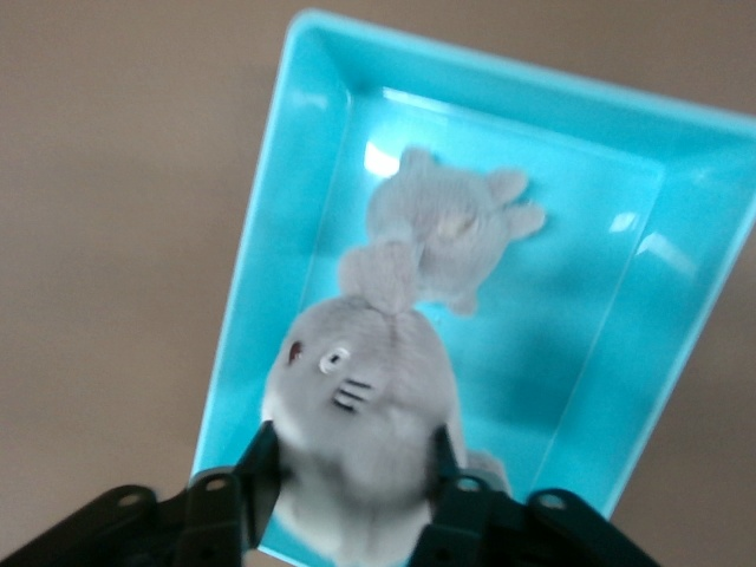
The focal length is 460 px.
How far is the blue container @ 571,354 laterally from where the fingertips are, in centimetres? Roughly is fine.
right: 15 cm
From the gripper's perspective, how far above or below its aim is the small grey plush toy @ 455,215, in centimetres? Roughly is fine.
up: 9 cm
What's the distance from my viewpoint to the blue container @ 571,354, in centimetres? Roughly is fine.
33 cm
How far ahead, along the approach direction, is the small grey plush toy @ 455,215 from the gripper fingers, in centimetres? Roughly is fine.
8 cm
